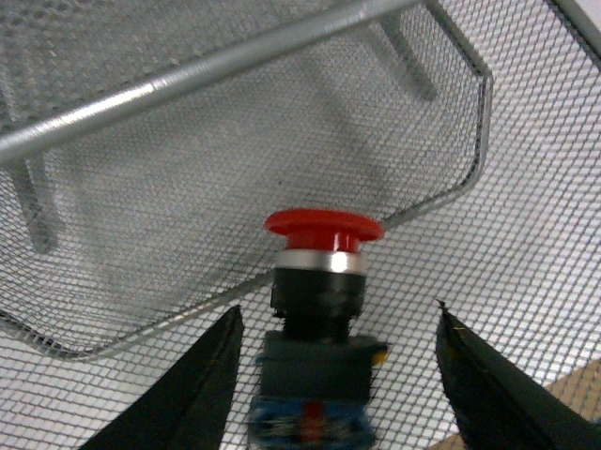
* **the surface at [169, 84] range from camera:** 10.4 cm
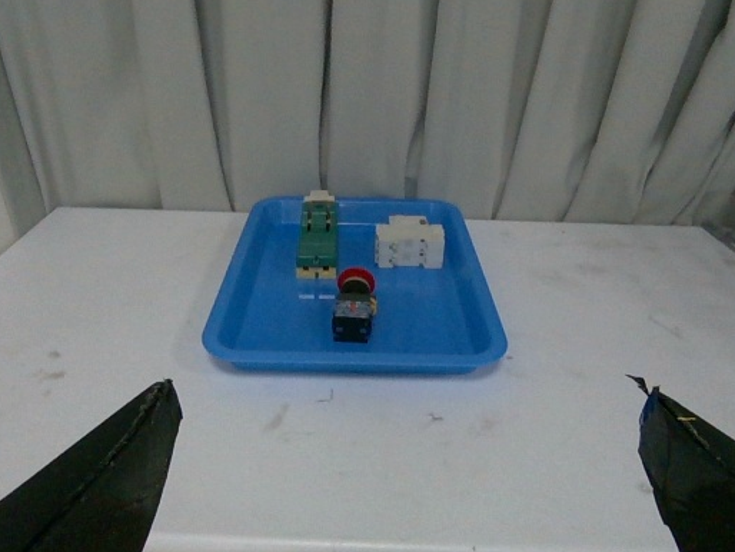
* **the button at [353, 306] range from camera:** 52.3 cm
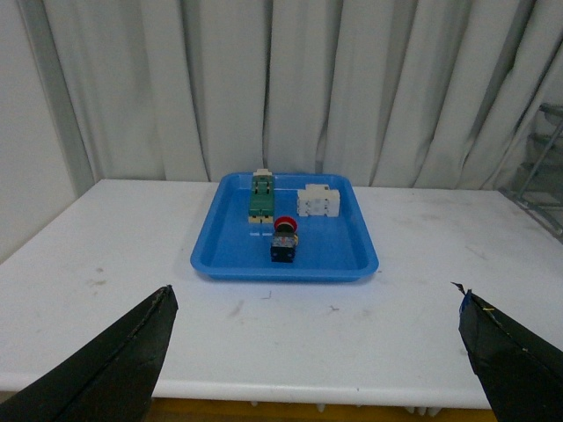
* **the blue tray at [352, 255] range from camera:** 54.5 cm
